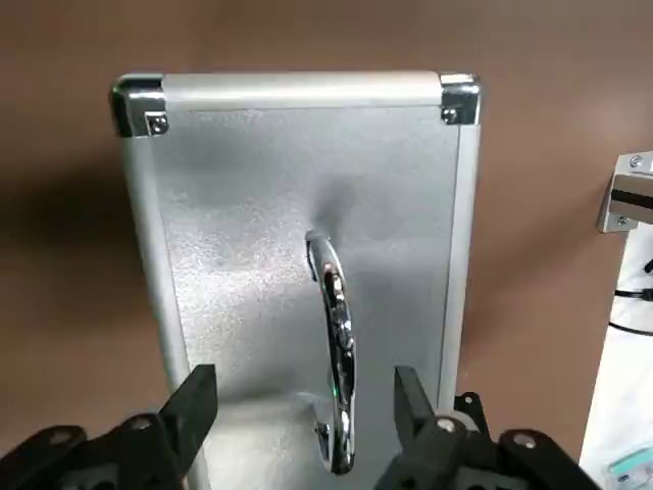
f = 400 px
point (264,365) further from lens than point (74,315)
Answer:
No.
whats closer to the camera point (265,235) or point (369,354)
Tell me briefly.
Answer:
Point (265,235) is nearer the lens.
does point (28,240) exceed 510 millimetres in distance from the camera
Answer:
No.
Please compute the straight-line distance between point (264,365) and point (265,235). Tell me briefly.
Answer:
I'd say 68 millimetres.
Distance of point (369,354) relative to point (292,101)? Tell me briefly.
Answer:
About 129 millimetres.
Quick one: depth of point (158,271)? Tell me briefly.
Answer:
171 millimetres or so.
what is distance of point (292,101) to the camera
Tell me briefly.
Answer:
Around 160 millimetres.
